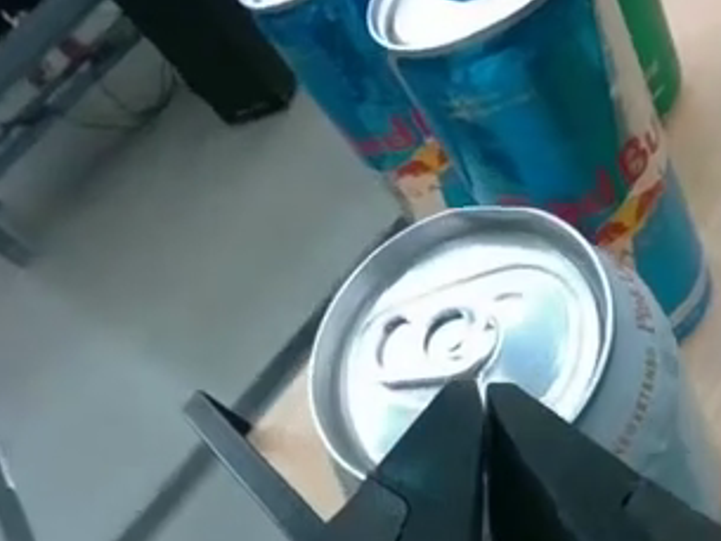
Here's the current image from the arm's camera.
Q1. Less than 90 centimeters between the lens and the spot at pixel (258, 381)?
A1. No

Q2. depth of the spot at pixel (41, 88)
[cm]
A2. 278 centimeters

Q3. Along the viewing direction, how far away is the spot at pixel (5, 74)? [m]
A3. 2.41 meters

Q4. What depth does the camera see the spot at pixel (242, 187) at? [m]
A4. 2.26 meters

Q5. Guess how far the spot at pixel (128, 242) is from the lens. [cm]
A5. 242 centimeters

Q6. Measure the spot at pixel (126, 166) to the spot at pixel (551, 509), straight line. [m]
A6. 2.78 meters

